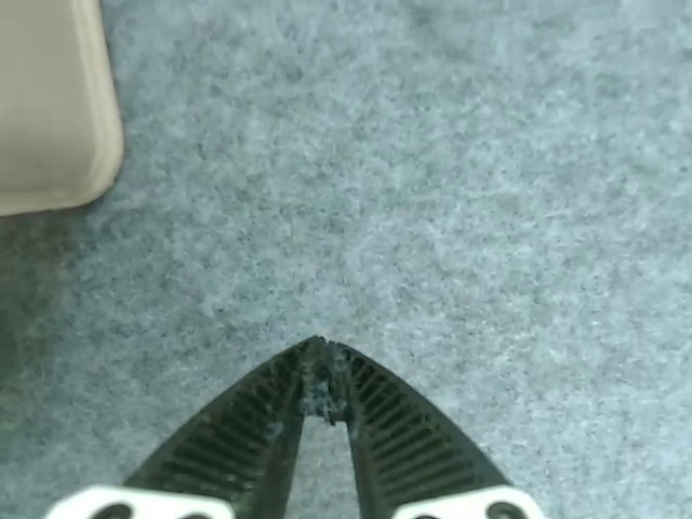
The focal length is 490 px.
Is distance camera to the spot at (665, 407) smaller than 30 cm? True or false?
true
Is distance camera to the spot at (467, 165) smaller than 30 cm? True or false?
true
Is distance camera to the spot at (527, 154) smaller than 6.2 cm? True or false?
false
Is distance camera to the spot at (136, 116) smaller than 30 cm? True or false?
true
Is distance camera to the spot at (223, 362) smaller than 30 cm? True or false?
true
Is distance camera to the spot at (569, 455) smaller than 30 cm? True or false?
true
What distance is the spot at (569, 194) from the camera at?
13.3 cm
